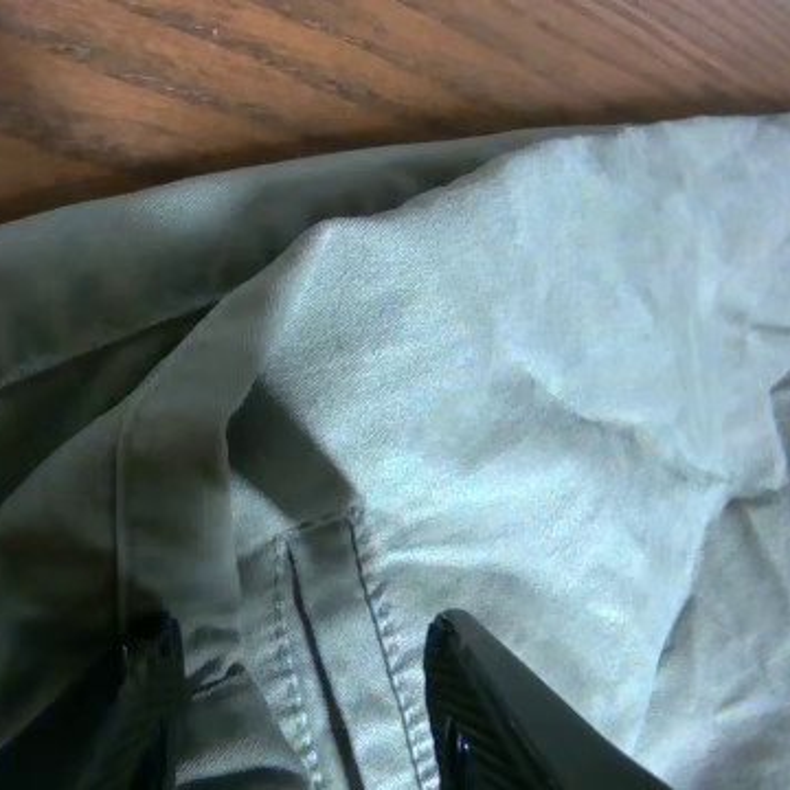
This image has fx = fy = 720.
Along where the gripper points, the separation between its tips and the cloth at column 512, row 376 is five centimetres.
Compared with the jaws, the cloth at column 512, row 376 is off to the right.
